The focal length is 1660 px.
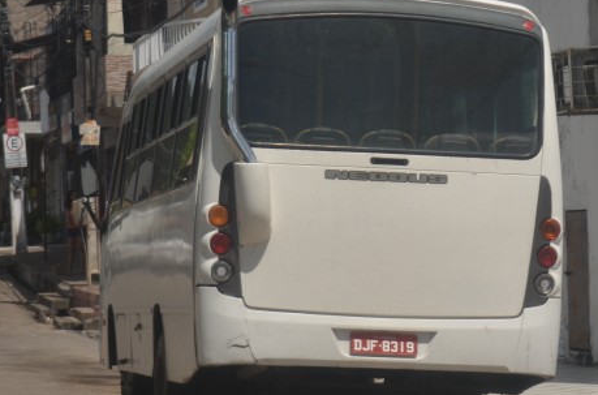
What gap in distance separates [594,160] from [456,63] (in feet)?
33.3

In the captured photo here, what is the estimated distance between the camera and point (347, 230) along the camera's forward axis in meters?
10.6

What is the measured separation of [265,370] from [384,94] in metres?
1.97

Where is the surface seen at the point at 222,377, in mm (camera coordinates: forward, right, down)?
(10937, -508, 1188)

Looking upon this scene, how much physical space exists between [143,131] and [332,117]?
3.43 m

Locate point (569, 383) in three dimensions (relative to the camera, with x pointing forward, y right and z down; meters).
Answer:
(17.69, 2.91, 2.00)

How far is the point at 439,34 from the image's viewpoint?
11036 mm

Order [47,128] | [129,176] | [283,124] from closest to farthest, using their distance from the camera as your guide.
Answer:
[283,124], [129,176], [47,128]

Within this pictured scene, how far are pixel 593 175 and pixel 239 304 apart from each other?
11227 millimetres

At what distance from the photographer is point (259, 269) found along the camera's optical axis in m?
10.5

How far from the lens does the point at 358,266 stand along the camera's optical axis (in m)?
10.6

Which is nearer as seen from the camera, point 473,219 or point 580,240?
point 473,219

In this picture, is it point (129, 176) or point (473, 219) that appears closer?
point (473, 219)

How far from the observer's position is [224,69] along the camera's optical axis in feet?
35.0

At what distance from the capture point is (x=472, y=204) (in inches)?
424

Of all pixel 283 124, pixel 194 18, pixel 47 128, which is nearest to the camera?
pixel 283 124

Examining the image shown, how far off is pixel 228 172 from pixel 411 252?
1.28 metres

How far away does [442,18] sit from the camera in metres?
11.0

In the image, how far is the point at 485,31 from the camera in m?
11.1

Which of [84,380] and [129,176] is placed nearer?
[129,176]

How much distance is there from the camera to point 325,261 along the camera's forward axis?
1054 cm

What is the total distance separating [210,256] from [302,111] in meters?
1.12

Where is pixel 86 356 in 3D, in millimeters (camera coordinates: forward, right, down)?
(22287, -2854, 2137)
